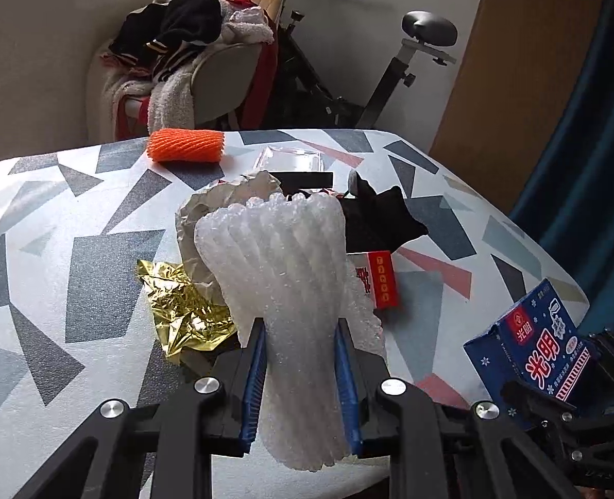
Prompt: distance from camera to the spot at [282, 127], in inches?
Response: approximately 50.9 inches

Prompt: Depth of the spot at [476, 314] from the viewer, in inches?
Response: approximately 13.0 inches

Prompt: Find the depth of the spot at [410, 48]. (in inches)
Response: approximately 35.4 inches

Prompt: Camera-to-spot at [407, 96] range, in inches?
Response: approximately 45.7 inches

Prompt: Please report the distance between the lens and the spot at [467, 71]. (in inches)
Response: approximately 24.1 inches

